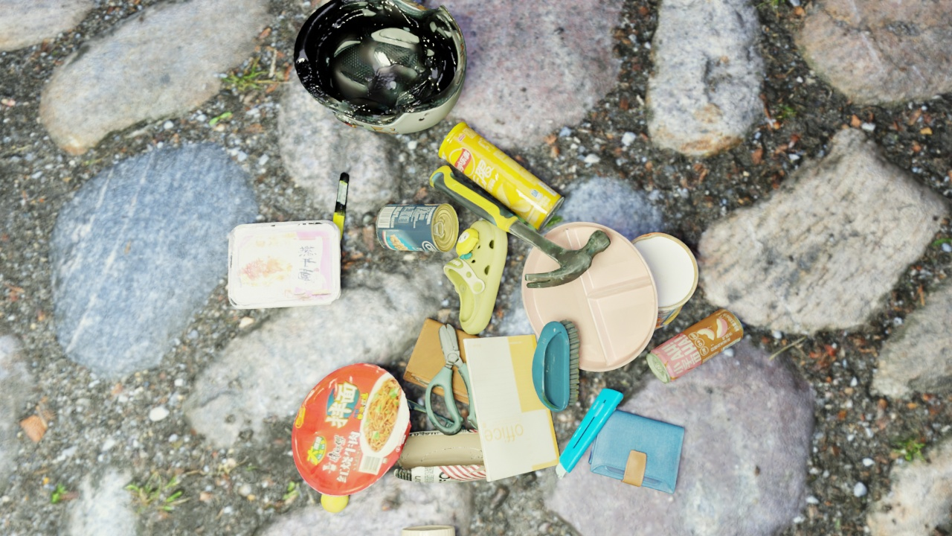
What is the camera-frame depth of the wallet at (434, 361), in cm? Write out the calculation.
Edges: (403, 376), (468, 401)
True size across the view ≈ 11.0 cm
Size in the image = √((468 - 403)² + (401 - 376)²) = 70 px
Focal length ≈ 680 px
Depth = focal length · true size / size in the image = 680 · 11.0 / 70 = 106.9 cm
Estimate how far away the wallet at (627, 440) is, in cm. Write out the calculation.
Edges: (594, 440), (679, 463)
True size across the view ≈ 13.5 cm
Size in the image = √((679 - 594)² + (463 - 440)²) = 88 px
Depth = focal length · true size / size in the image = 680 · 13.5 / 88 = 104.3 cm
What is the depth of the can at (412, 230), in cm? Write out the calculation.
Edges: (376, 227), (459, 227)
True size across the view ≈ 13.1 cm
Size in the image = 459 - 376 = 83 px
Depth = focal length · true size / size in the image = 680 · 13.1 / 83 = 107.3 cm
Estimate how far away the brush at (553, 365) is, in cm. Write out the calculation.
Edges: (556, 321), (555, 412)
True size across the view ≈ 13.7 cm
Size in the image = √((556 - 555)² + (412 - 321)²) = 91 px
Depth = focal length · true size / size in the image = 680 · 13.7 / 91 = 102.4 cm
